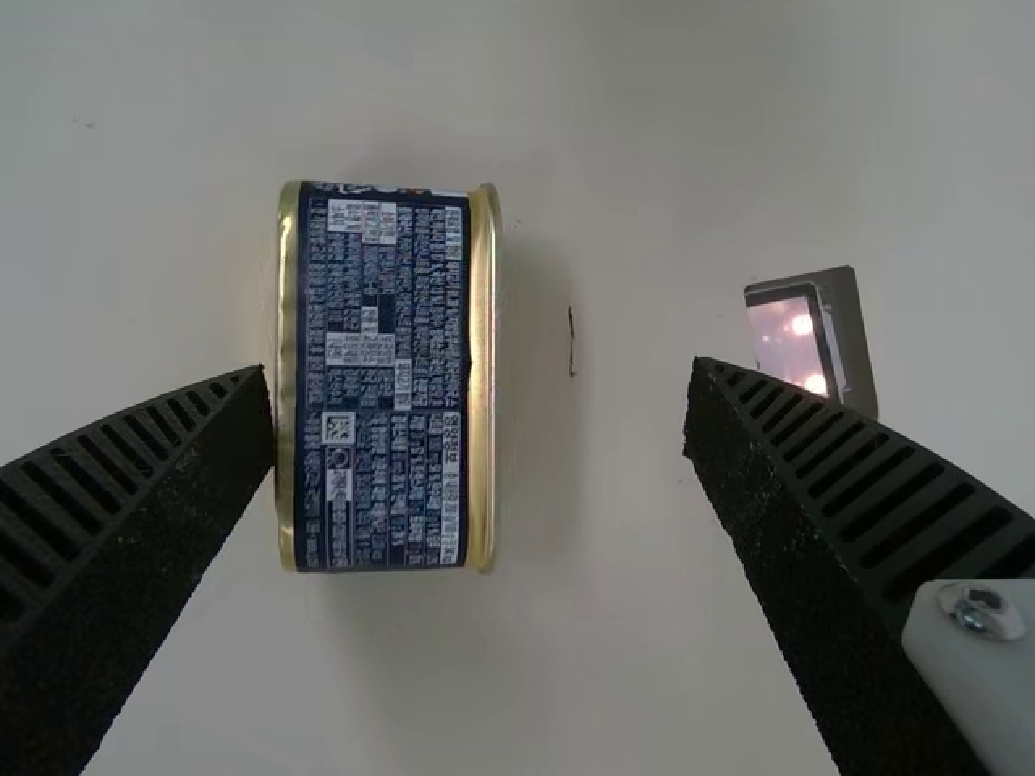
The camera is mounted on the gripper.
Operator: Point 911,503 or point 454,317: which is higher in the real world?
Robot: point 911,503
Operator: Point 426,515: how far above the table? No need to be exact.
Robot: 56 millimeters
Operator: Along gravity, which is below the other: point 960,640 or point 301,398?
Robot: point 301,398
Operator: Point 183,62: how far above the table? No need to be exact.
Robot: 0 millimeters
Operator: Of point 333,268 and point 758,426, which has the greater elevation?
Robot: point 758,426
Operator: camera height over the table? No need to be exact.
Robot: 205 millimeters
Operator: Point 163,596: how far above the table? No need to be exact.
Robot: 105 millimeters
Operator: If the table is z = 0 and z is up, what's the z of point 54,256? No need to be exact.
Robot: 0 millimeters
